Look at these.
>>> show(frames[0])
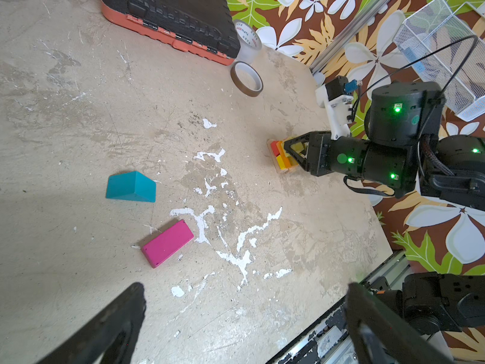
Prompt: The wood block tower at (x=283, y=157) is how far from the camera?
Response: Approx. 441 mm

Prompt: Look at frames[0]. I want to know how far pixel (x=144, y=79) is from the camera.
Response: Approx. 357 mm

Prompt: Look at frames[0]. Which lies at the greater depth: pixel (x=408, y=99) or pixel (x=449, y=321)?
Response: Pixel (x=449, y=321)

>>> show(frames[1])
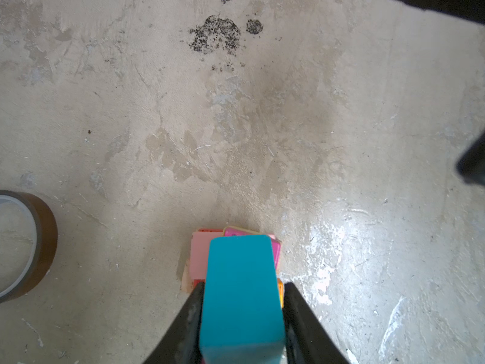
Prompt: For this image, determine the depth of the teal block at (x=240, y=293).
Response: Approx. 81 mm

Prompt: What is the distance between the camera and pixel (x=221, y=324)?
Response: Approx. 74 mm

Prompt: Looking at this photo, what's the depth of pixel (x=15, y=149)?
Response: Approx. 211 mm

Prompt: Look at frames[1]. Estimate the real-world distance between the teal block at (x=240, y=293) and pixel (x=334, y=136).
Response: Approx. 174 mm

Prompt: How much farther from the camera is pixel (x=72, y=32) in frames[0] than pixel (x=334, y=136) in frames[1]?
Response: 114 mm

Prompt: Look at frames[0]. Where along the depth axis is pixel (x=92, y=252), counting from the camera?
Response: Approx. 233 mm

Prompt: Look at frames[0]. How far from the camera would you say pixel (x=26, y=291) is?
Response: Approx. 196 mm

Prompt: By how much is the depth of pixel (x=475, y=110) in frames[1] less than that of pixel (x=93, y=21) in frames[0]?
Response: 141 mm

